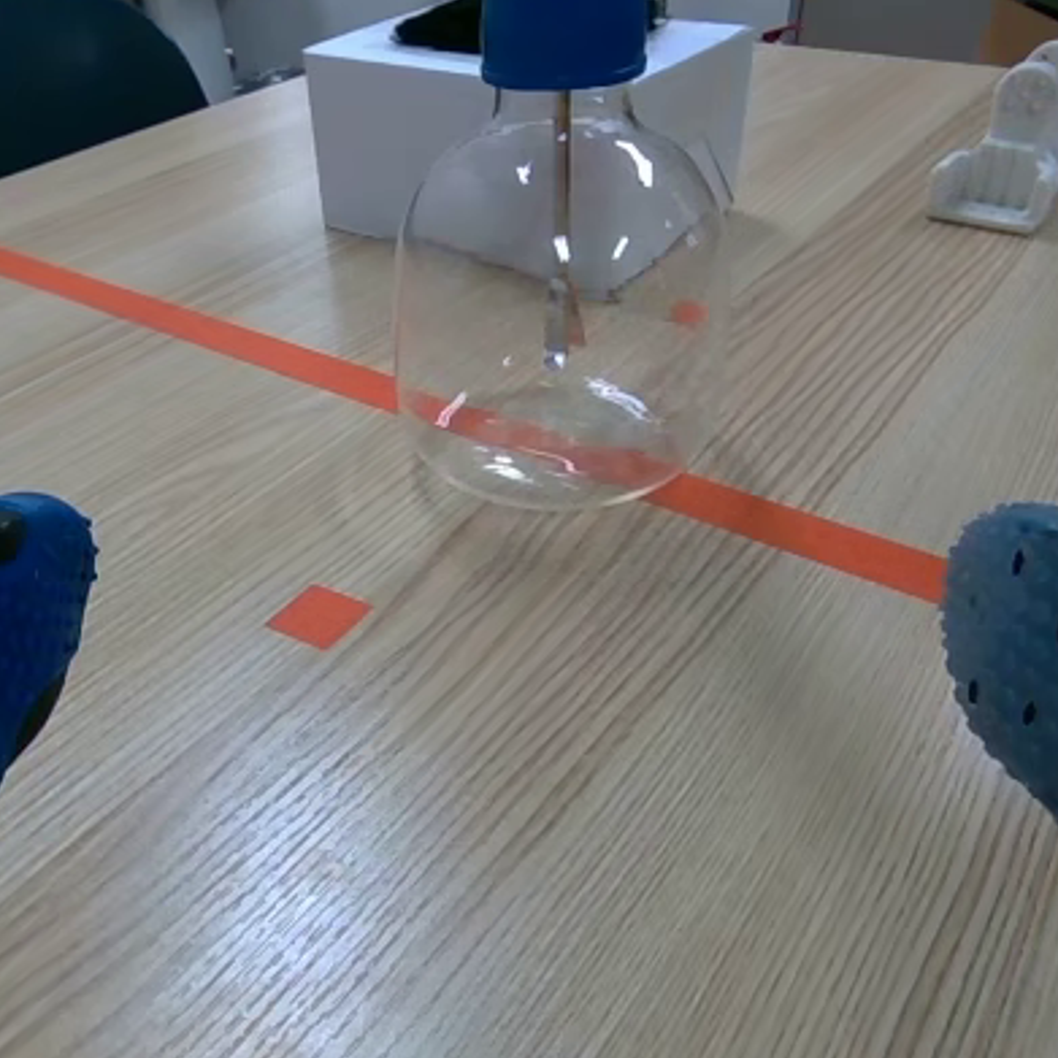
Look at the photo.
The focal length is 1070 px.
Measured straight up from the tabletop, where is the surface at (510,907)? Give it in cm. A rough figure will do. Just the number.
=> 0
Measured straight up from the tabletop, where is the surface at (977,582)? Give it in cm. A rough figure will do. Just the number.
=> 11
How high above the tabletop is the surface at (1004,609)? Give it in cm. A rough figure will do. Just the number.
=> 11
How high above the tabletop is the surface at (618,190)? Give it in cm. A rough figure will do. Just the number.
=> 9
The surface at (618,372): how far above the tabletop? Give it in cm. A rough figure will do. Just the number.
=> 5
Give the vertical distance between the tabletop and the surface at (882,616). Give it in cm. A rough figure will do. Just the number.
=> 0
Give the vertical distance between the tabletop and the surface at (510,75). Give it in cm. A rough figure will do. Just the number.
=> 11
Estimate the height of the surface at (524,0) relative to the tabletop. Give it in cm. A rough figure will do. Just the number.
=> 13
